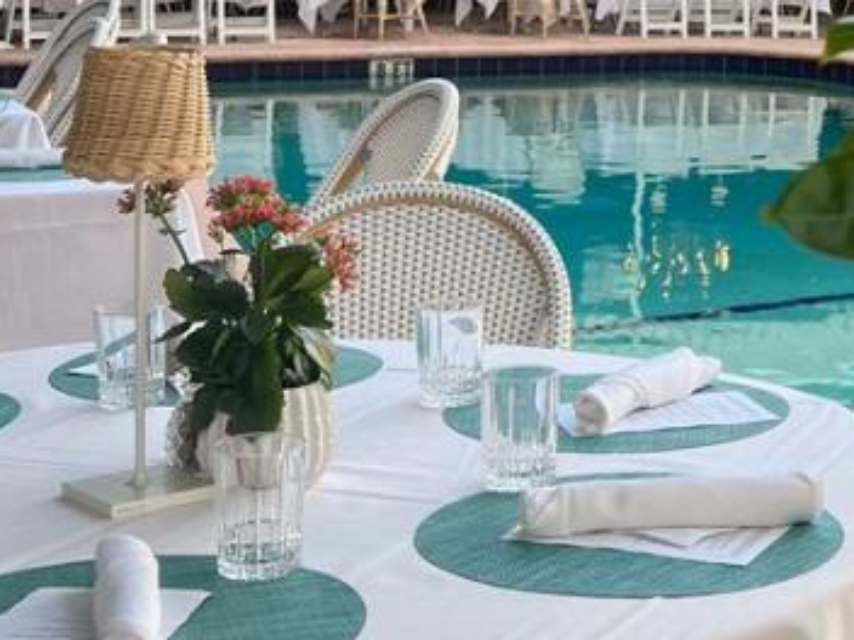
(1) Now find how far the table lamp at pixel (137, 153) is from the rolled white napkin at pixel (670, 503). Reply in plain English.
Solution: The segment joining the rolled white napkin at pixel (670, 503) and the table lamp at pixel (137, 153) has a length of 51 cm.
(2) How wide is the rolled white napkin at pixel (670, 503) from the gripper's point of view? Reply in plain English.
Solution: The breadth of the rolled white napkin at pixel (670, 503) is about 4 cm.
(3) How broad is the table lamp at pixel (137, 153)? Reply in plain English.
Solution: The table lamp at pixel (137, 153) has a width of 11 cm.
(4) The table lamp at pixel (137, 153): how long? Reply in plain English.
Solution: The longest visible dimension of the table lamp at pixel (137, 153) is 37 cm.
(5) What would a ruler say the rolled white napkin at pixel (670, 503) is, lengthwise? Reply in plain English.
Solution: The maximum extent of the rolled white napkin at pixel (670, 503) is roughly 24 cm.
